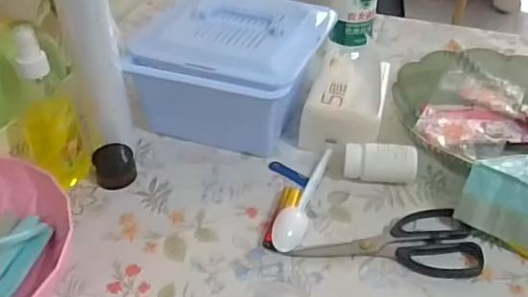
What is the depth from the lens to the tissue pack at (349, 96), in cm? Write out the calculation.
Opposite edges: (343, 46), (343, 144)
Real size parallel to the image plane ≈ 12.1 cm
Apparent size = 144 - 46 = 98 px
Focal length ≈ 550 px
Distance = focal length * real size / apparent size = 550 * 12.1 / 98 = 67.9 cm
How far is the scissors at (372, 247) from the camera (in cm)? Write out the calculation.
Opposite edges: (282, 253), (483, 253)
Real size parallel to the image plane ≈ 19.9 cm
Apparent size = 483 - 282 = 201 px
Distance = focal length * real size / apparent size = 550 * 19.9 / 201 = 54.5 cm
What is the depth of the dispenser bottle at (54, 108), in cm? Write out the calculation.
Opposite edges: (15, 24), (69, 187)
Real size parallel to the image plane ≈ 17.7 cm
Apparent size = sqrt((69 - 15)^2 + (187 - 24)^2) = 172 px
Distance = focal length * real size / apparent size = 550 * 17.7 / 172 = 56.6 cm
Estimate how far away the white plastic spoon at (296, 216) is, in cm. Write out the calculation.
Opposite edges: (329, 148), (278, 251)
Real size parallel to the image plane ≈ 12.3 cm
Apparent size = sqrt((329 - 278)^2 + (251 - 148)^2) = 115 px
Distance = focal length * real size / apparent size = 550 * 12.3 / 115 = 58.8 cm
